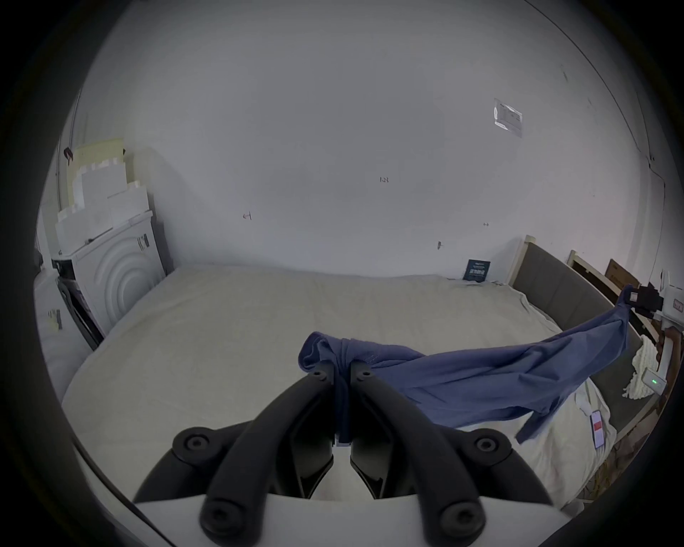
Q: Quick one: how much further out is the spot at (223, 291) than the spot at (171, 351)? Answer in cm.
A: In this image, the spot at (223, 291) is behind the spot at (171, 351) by roughly 31.2 cm.
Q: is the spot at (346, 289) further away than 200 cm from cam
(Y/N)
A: N
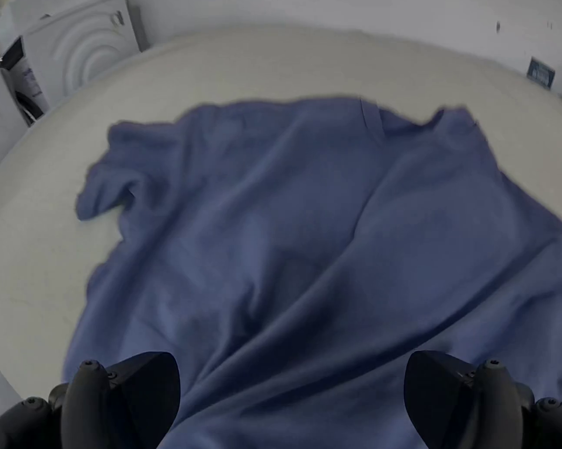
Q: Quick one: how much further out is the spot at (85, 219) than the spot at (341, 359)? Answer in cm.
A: In this image, the spot at (85, 219) is behind the spot at (341, 359) by roughly 7.8 cm.
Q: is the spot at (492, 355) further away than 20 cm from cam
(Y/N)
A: N
